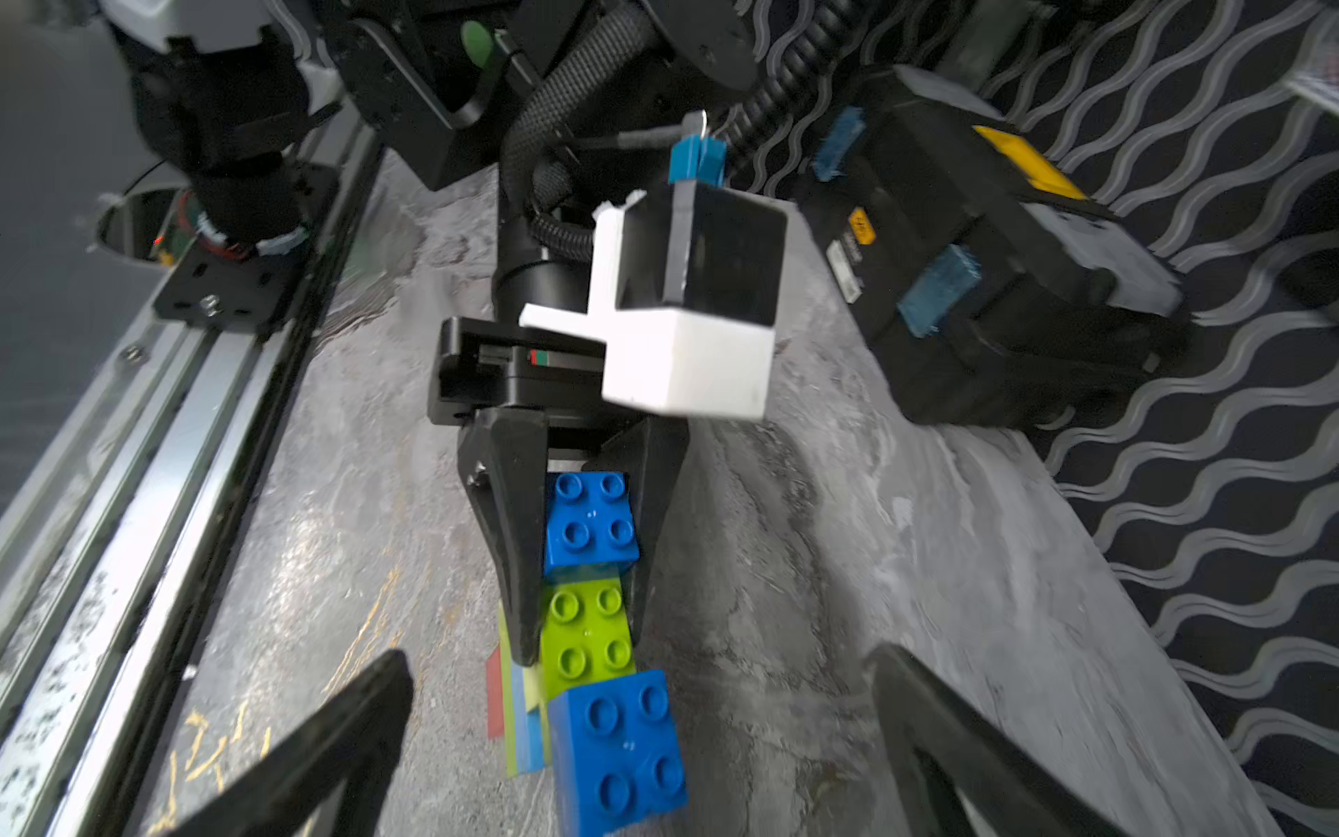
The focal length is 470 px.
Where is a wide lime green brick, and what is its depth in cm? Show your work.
Location: (583, 637)
Opposite edges: (541, 644), (628, 630)
Size in the image = sqrt((628 - 541)^2 + (644 - 630)^2) = 88 px
True size ≈ 2.9 cm
Distance from the camera = focal length * true size / size in the image = 470 * 2.9 / 88 = 15.5 cm
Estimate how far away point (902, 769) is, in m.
0.087
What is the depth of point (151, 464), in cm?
28.1
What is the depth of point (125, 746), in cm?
21.4
